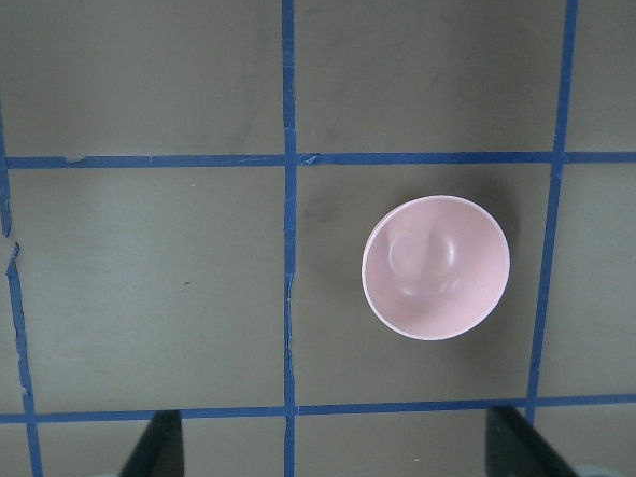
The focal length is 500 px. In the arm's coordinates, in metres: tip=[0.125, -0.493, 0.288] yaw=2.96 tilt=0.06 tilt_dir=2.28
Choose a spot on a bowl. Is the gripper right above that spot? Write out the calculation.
Bowl: at (436, 254)
Going straight down, the gripper lands at: (293, 258)
Offset right in the picture ≈ 0.128 m
Offset up in the picture ≈ 0.000 m
Picture right, in the arm's axes = (cos(yaw), sin(yaw)) = (cos(2.96), sin(2.96)) = (-0.984, 0.181)
Picture up, in the arm's axes = (-sin(yaw), cos(yaw)) = (-0.181, -0.984)
Move = offset right * picture right + offset up * picture up = 0.128 * (-0.984, 0.181) + 0.000 * (-0.181, -0.984) = (-0.126, 0.023) m
Goal = tip + move = (0.125, -0.493) + (-0.126, 0.023) = (-0.001, -0.470) m
Length of the move = sqrt((-0.126)^2 + 0.023^2) = 0.128 m
Lined up (within 0.02 m)? 0.128 >= 0.02, so no
